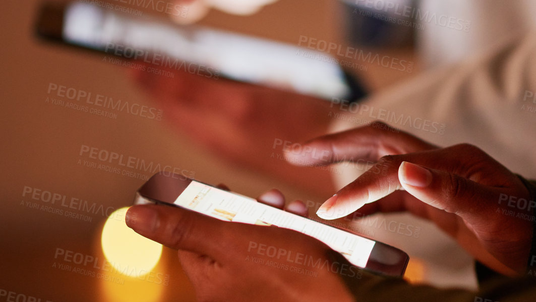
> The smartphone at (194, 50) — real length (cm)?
about 16.0 centimetres
